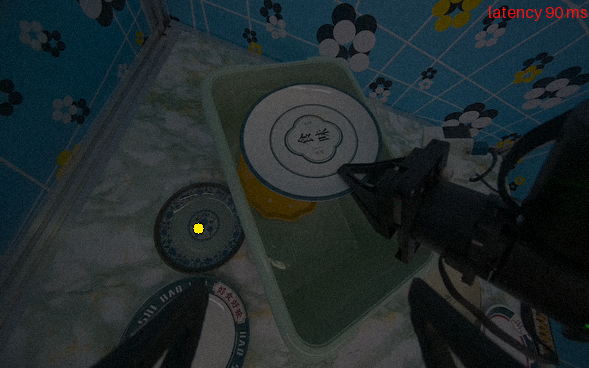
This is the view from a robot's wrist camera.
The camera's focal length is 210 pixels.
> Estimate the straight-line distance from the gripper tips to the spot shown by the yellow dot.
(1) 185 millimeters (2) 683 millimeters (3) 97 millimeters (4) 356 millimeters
(4)
